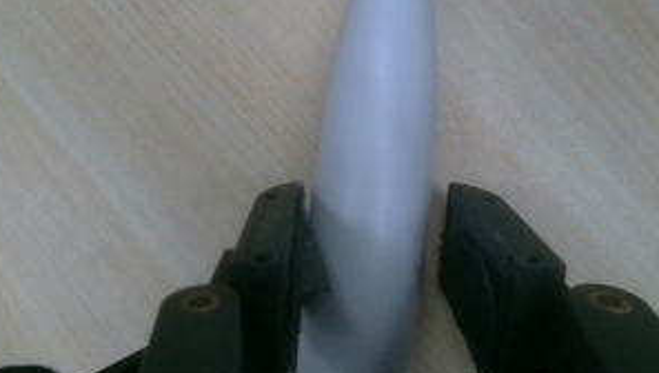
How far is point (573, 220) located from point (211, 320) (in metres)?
0.088

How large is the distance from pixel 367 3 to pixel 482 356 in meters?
0.073

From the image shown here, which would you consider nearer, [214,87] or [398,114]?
[398,114]

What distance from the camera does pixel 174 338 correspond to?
0.197 ft

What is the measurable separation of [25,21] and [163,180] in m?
0.054

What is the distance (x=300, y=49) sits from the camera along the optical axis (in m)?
0.116

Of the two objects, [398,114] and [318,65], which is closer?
[398,114]

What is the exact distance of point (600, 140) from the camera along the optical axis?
112mm

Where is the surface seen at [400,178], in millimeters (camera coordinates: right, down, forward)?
(12, -1, 85)

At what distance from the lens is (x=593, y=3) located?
0.112m

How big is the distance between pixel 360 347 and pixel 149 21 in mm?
92

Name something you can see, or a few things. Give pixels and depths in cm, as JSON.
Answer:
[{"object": "white electric toothbrush", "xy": [376, 176], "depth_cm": 8.4}]

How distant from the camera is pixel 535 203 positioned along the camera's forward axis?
4.44 inches

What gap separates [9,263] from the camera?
12.0cm

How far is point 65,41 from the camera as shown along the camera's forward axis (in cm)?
12.0

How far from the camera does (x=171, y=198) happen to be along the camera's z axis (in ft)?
0.386

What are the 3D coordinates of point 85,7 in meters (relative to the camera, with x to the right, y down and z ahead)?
(-0.061, -0.045, 0.120)
